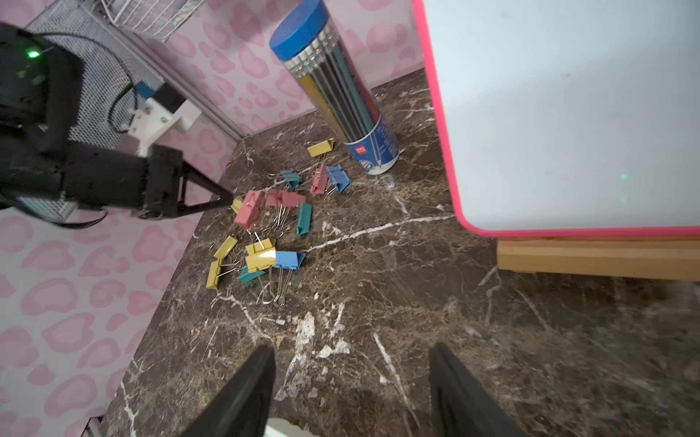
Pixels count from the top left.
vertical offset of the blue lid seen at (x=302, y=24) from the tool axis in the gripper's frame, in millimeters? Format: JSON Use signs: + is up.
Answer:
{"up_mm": 137}
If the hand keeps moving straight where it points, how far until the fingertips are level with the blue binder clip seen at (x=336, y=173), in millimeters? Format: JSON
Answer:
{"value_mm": 334}
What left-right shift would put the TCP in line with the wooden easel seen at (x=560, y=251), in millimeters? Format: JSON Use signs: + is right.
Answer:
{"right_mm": 146}
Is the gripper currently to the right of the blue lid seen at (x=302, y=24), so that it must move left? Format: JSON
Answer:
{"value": true}
